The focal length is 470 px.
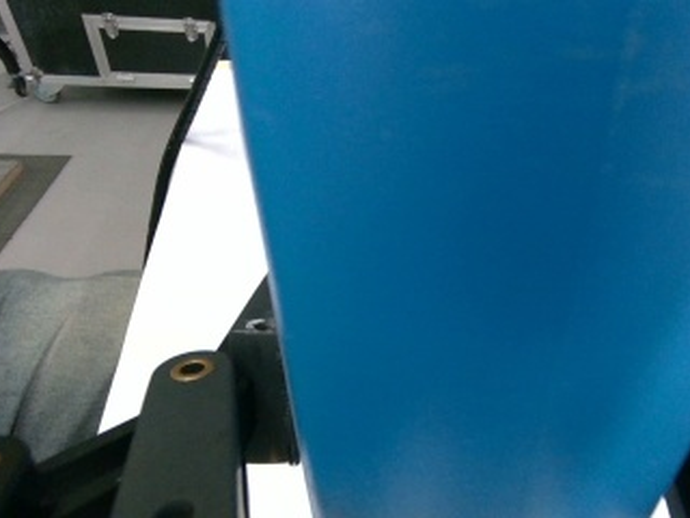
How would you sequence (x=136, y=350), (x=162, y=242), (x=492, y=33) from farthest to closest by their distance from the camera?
(x=162, y=242), (x=136, y=350), (x=492, y=33)

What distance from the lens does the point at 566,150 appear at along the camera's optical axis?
0.04 meters

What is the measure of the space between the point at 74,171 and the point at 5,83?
872mm

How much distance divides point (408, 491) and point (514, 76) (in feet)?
0.18

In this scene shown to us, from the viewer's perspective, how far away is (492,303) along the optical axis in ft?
0.15

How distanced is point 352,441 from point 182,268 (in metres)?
0.26

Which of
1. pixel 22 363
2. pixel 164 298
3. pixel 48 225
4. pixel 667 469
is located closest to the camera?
pixel 667 469

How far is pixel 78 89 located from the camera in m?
2.11

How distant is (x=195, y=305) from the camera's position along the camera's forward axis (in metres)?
0.28

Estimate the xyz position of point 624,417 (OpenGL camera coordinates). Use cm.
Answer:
(3.3, -1.9, -5.2)

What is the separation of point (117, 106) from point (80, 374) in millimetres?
1907

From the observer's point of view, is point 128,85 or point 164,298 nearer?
point 164,298

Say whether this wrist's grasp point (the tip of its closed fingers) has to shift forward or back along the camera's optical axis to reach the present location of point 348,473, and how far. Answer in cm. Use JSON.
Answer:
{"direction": "back", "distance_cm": 4.6}

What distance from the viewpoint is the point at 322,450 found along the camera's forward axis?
6.4cm

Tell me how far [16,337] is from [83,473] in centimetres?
37.8

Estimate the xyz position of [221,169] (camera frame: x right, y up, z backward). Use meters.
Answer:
(-0.100, 0.073, -0.392)

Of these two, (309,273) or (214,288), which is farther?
(214,288)

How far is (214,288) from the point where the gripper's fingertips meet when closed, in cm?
20.2

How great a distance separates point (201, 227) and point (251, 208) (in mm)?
39

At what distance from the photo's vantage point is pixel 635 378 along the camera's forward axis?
1.91 inches

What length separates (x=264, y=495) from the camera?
0.20 metres

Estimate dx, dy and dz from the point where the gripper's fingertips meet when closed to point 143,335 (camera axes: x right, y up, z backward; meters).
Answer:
(-0.126, -0.035, -0.150)

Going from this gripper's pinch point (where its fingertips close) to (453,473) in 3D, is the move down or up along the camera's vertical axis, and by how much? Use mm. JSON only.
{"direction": "down", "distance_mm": 22}

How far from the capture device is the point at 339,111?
1.59 inches

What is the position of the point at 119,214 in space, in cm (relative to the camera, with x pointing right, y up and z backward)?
(-67.0, 13.3, -146.5)

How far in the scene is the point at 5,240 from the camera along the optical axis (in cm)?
136.3
